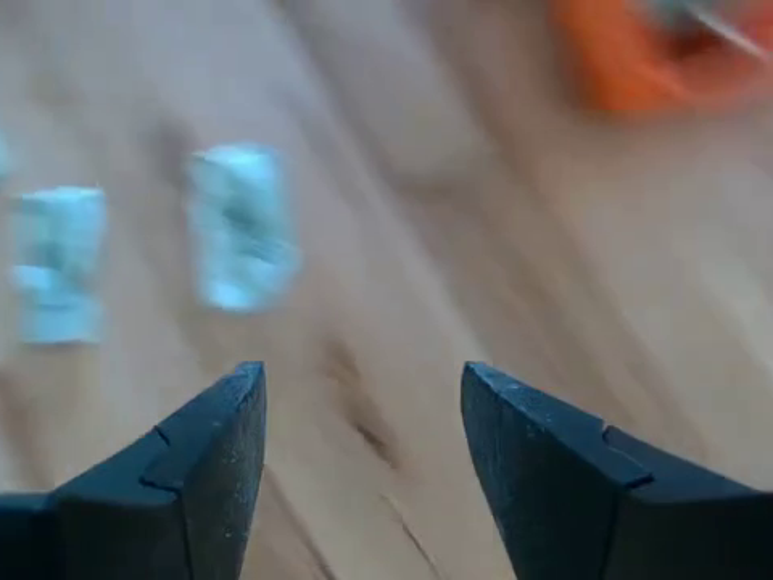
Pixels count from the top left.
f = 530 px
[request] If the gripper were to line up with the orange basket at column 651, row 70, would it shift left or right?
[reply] Right
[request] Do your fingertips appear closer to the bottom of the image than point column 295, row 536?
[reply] No
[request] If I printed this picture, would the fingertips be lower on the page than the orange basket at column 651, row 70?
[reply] Yes
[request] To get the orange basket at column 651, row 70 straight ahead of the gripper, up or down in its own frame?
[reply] Up
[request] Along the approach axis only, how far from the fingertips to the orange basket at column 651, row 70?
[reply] 8cm
